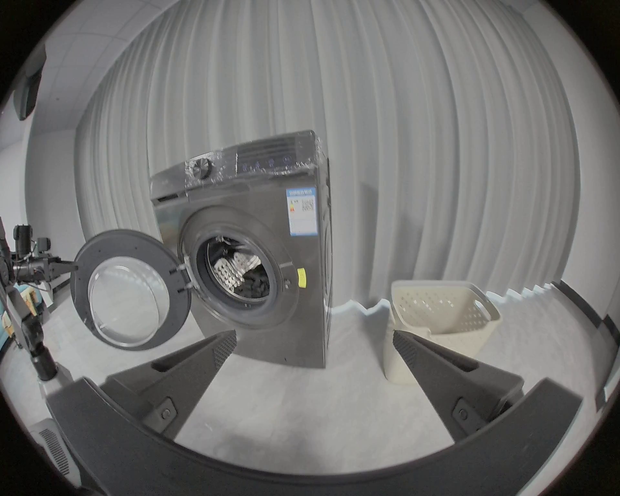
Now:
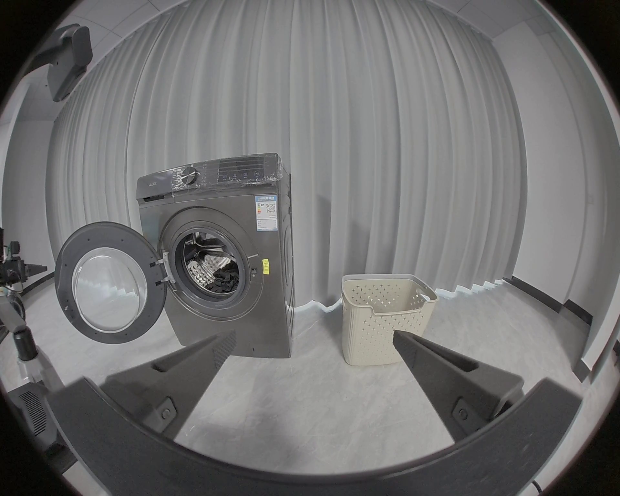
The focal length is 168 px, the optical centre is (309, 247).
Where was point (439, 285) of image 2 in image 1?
[491, 288]
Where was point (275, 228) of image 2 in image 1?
[314, 231]
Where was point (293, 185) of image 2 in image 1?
[332, 171]
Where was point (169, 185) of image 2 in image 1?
[183, 182]
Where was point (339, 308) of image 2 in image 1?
[381, 312]
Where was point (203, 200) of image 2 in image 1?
[222, 197]
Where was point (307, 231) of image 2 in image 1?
[348, 224]
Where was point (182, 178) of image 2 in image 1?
[195, 172]
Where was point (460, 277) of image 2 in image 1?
[513, 280]
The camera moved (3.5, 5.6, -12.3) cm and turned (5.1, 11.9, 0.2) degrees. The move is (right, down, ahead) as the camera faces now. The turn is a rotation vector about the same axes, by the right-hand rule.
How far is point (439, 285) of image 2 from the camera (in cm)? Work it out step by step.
Same point in image 1: (491, 288)
Lens distortion: too large to triangulate
Estimated depth ≈ 106.4 cm
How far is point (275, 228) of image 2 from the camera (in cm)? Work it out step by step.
Same point in image 1: (314, 231)
Lens distortion: small
Without the rotation = (314, 231) rotated by (-5.1, -11.9, -0.2) degrees = (279, 246)
Parallax in y = 246 − 228 = 18 px
Pixels from centre = 246 − 247 = -1 px
Depth = (focal length × move down − pixels from centre × move ahead) ÷ parallax = (168 × 5.6 − (-1) × (-12.3)) ÷ 18 = (940.8 − 12.3) ÷ 18 = 928.5 ÷ 18 = 51.6 cm
